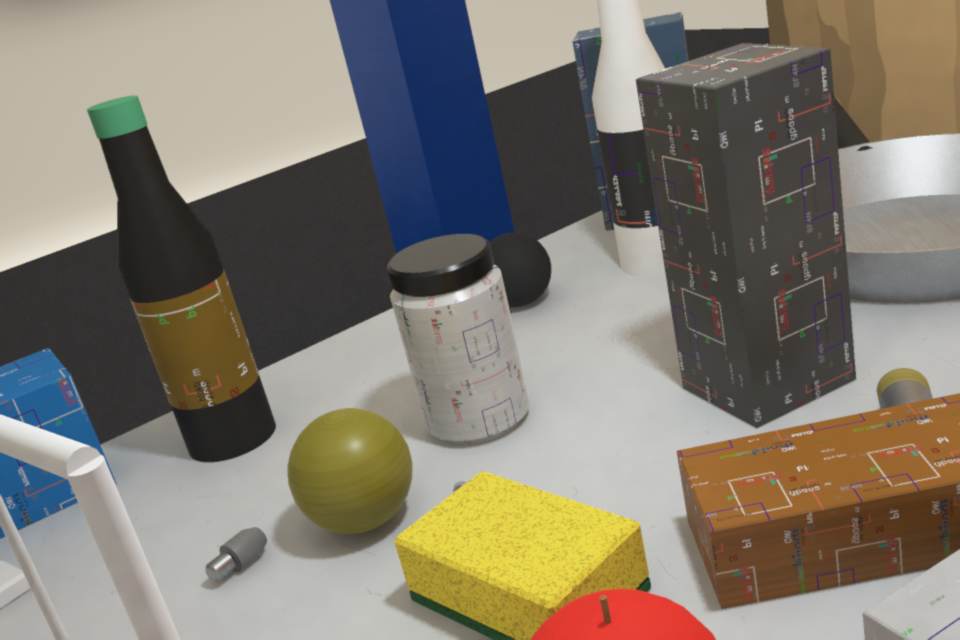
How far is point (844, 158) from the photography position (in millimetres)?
825

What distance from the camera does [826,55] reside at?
51.4cm

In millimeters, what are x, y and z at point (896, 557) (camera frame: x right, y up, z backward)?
(176, -100, -433)

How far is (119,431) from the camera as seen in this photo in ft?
9.228

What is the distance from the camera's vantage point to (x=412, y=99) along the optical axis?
2583mm

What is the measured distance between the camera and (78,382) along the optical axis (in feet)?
10.536

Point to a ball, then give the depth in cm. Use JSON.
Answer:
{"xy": [521, 267], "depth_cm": 75.7}

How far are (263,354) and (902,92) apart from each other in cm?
239.6

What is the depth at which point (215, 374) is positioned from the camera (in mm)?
643

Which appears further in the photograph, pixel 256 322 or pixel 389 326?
pixel 256 322

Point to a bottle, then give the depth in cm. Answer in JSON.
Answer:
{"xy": [181, 296], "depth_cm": 62.1}

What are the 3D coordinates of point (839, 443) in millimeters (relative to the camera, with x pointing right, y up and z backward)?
(162, -56, -461)

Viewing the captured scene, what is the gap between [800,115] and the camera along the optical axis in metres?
0.517

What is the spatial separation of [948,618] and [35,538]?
50.9 cm

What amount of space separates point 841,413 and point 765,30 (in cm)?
582.8

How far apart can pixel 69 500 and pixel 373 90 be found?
2183 millimetres

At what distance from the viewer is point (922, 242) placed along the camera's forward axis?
0.730 metres

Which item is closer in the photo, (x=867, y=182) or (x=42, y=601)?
(x=42, y=601)

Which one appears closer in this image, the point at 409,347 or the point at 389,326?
the point at 409,347
